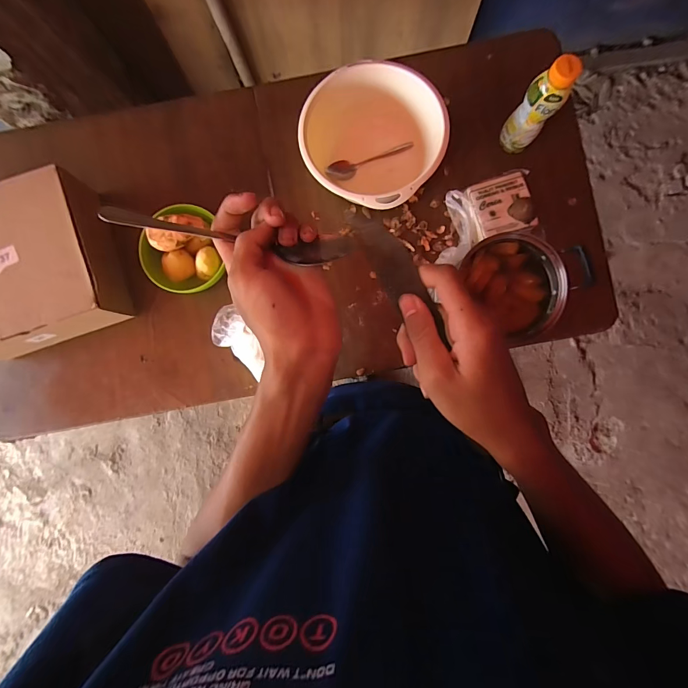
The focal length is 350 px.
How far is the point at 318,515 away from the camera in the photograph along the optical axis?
0.847ft

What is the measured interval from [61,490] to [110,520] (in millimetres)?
232

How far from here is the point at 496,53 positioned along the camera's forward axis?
2.266 feet

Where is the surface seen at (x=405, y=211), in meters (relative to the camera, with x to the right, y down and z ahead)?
(0.121, -0.258, 0.690)

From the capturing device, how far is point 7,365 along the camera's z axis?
67.7 cm

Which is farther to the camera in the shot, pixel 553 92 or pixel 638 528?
pixel 638 528

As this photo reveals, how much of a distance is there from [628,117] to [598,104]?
0.443 ft

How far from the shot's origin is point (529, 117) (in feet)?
1.953

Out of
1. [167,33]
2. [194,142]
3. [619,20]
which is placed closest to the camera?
[194,142]

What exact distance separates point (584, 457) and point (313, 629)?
1.558 metres

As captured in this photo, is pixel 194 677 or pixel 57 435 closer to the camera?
pixel 194 677

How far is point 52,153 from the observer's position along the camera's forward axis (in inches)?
27.86

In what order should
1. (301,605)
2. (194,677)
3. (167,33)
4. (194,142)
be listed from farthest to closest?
(167,33) → (194,142) → (301,605) → (194,677)

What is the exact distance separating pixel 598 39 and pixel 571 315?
1452 mm

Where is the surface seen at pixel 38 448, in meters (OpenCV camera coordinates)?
(-1.214, 0.416, 1.409)

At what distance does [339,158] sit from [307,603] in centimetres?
68.9

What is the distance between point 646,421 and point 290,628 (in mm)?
1706

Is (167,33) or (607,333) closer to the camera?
(167,33)

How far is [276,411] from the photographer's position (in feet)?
0.824

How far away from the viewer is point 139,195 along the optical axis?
734 millimetres

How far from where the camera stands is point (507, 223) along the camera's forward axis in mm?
643

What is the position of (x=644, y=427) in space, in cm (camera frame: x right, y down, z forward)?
(116.5, 32.4, 137.3)

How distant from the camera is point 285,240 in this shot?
0.265 meters
